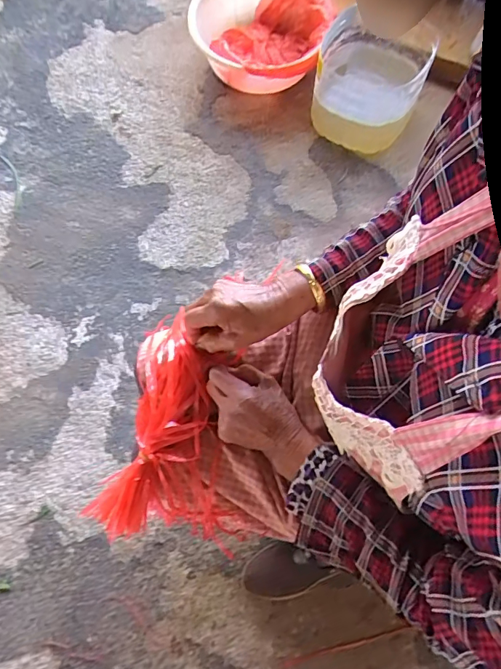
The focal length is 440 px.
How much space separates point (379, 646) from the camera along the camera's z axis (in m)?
0.78

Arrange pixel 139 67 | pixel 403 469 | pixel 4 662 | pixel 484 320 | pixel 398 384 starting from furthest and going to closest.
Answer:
pixel 139 67, pixel 4 662, pixel 398 384, pixel 403 469, pixel 484 320

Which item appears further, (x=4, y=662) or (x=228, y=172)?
(x=228, y=172)

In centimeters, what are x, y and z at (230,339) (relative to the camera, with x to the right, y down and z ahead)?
(-2.2, 0.5, 49.1)

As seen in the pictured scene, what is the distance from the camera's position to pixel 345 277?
48.8 cm

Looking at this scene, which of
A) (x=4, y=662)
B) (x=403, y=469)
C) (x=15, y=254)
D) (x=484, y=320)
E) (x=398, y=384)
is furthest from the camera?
(x=15, y=254)

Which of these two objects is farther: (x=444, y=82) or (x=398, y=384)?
(x=444, y=82)

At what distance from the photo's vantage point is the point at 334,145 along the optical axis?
113.1 cm

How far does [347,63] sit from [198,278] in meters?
0.69

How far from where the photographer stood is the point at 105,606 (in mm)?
811

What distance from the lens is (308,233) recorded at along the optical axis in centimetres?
106.0

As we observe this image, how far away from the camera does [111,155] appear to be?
1.14 m

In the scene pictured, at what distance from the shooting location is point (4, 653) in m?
0.79

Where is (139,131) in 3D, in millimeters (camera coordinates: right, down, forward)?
(-291, -536, 1167)

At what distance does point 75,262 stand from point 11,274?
153mm

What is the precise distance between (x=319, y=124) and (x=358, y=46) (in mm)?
215

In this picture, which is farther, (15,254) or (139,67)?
(139,67)

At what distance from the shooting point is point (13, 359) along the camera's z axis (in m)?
0.98

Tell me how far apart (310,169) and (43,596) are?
1.10m

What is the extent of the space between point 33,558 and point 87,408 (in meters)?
0.30

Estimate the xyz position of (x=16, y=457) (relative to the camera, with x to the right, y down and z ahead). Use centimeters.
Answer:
(-48.3, 25.3, 90.8)

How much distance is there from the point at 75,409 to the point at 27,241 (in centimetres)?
43.6

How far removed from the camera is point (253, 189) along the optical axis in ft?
3.61
